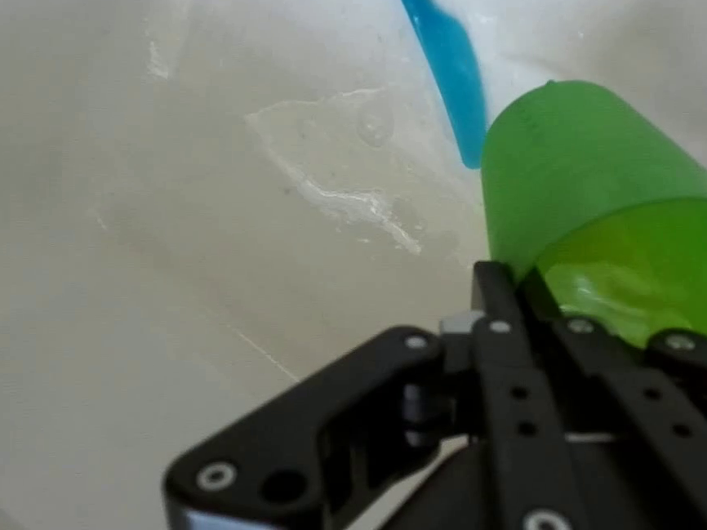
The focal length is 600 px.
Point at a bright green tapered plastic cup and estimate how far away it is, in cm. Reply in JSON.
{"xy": [575, 229], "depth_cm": 14.9}
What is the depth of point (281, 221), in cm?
35.2
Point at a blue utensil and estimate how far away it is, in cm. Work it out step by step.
Position in the image: (441, 33)
Edges: (426, 55), (468, 37)
Apparent size = √((468 − 426)² + (55 − 37)²) = 46 px
Physical size ≈ 2.2 cm
Distance from the camera = focal length × physical size / apparent size = 600 × 2.2 / 46 = 28.7 cm
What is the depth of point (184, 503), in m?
0.079
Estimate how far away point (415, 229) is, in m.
0.331
